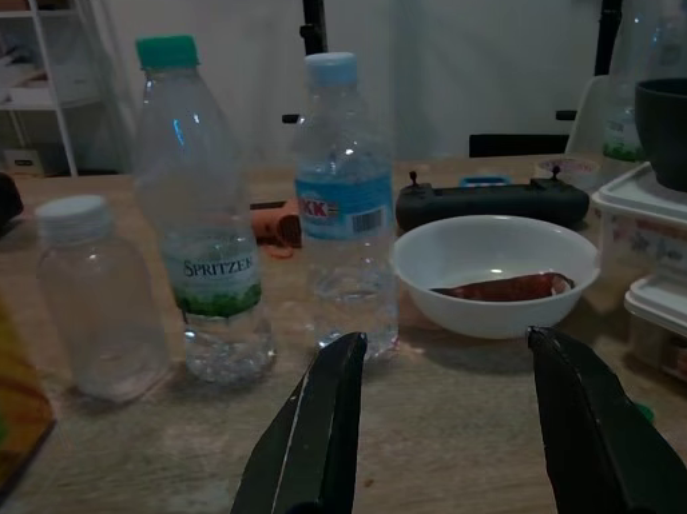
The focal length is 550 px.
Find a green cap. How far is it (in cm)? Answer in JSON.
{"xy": [173, 50], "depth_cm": 28.9}
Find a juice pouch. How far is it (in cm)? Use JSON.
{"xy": [12, 411], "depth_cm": 29.6}
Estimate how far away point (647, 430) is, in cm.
7.5
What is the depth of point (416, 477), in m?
0.281
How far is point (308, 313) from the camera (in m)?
0.438
